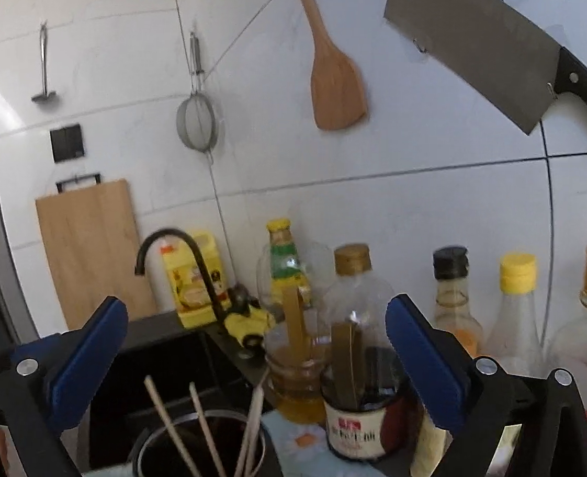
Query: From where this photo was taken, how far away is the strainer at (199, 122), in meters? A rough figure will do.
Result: 0.71 meters.
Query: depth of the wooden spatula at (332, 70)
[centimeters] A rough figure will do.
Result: 35 centimeters.
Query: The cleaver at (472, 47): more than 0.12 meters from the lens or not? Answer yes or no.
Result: Yes.
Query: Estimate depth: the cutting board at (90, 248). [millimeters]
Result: 690 millimeters.
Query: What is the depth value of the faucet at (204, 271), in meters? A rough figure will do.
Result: 0.71 meters.
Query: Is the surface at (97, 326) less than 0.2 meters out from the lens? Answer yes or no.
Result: Yes.
